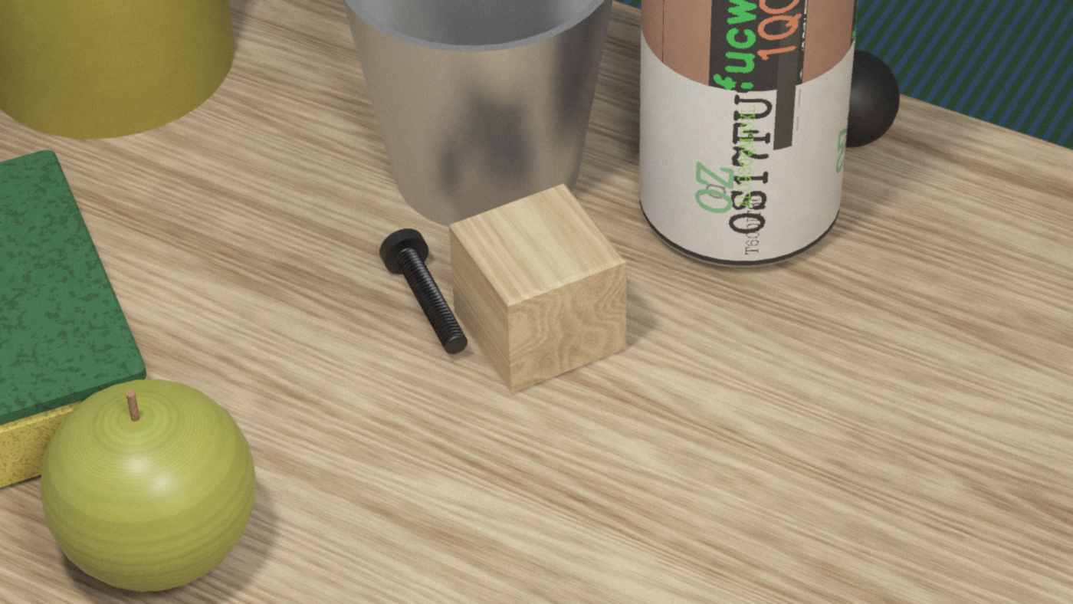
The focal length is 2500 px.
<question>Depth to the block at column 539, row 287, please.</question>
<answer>about 74.6 centimeters</answer>
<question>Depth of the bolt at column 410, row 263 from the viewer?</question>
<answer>about 79.6 centimeters</answer>
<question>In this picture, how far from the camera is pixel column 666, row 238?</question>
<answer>about 80.8 centimeters</answer>
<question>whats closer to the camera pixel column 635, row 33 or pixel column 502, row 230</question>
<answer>pixel column 502, row 230</answer>
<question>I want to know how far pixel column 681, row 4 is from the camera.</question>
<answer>about 73.7 centimeters</answer>
